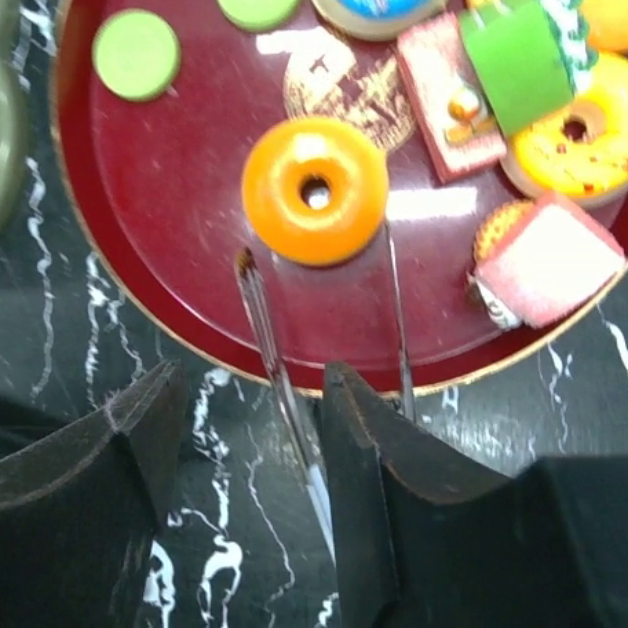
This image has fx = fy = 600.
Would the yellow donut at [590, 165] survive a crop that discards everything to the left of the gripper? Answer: yes
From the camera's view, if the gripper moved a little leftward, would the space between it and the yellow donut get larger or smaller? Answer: larger
